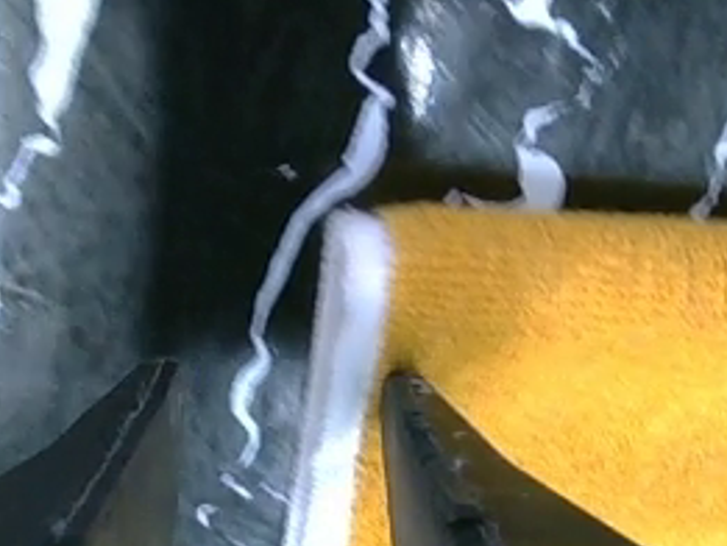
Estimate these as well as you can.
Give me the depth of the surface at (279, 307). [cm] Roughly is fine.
About 16 cm.
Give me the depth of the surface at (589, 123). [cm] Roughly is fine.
About 15 cm.
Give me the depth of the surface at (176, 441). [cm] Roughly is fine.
About 14 cm.
